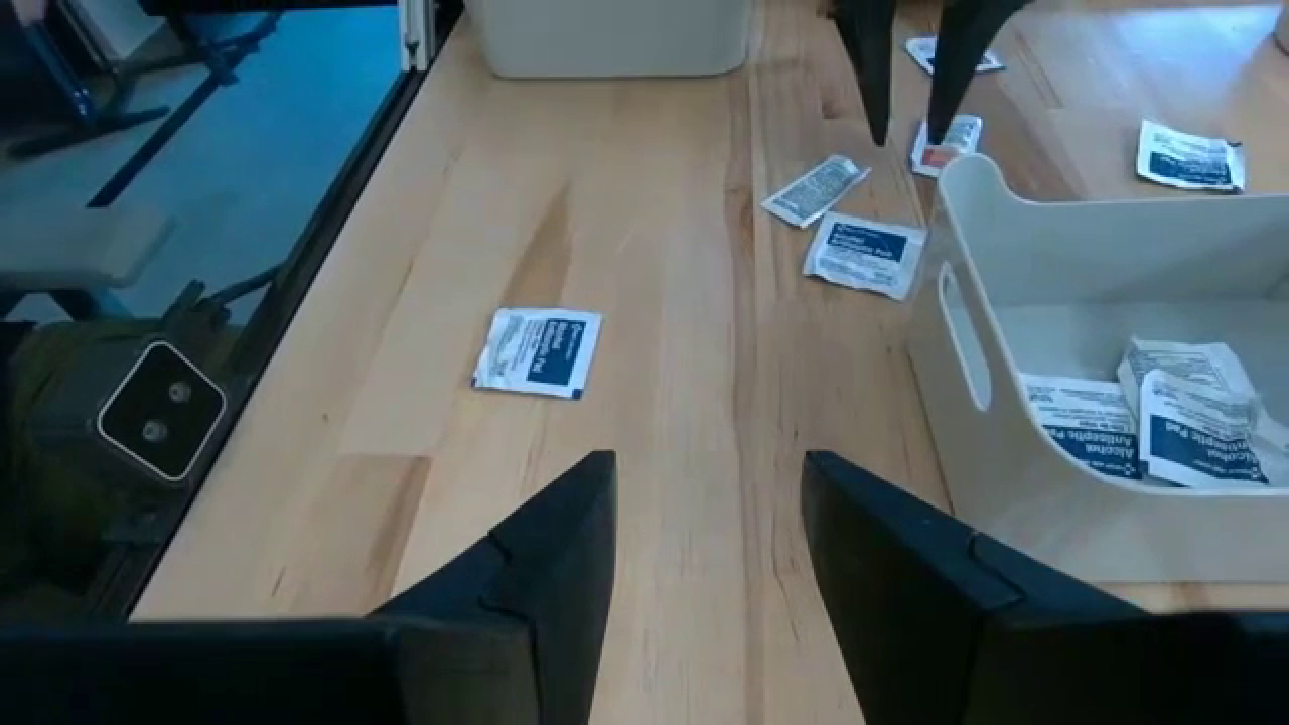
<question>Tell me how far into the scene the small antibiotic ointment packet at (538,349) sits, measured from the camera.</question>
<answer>29.6 cm.</answer>
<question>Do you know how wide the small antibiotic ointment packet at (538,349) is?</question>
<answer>4.9 cm.</answer>
